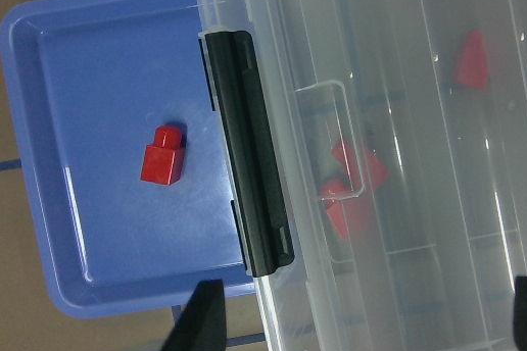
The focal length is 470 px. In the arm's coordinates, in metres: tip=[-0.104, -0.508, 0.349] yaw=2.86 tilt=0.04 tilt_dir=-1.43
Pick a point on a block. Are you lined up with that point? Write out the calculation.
Block: at (163, 158)
Going straight down, the gripper lands at: (347, 149)
Offset right in the picture ≈ -0.187 m
Offset up in the picture ≈ -0.003 m
Picture right, in the arm's axes = (cos(yaw), sin(yaw)) = (cos(2.86), sin(2.86)) = (-0.961, 0.278)
Picture up, in the arm's axes = (-sin(yaw), cos(yaw)) = (-0.278, -0.961)
Move = offset right × picture right + offset up × picture up = -0.187 × (-0.961, 0.278) + (-0.003) × (-0.278, -0.961) = (0.181, -0.049) m
Target = tip + move = (-0.104, -0.508) + (0.181, -0.049) = (0.077, -0.557) m
Length of the move = √(0.181² + (-0.049)²) = 0.188 m
Lined up (within 0.02 m)? 0.188 ≥ 0.02, so no
